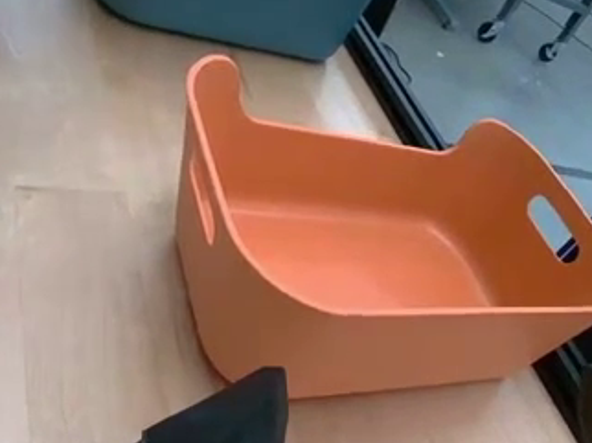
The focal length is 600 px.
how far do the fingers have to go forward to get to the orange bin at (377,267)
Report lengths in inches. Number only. 8.6
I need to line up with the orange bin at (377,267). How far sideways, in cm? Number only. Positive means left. 1.3
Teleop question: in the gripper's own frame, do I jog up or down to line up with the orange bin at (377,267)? down
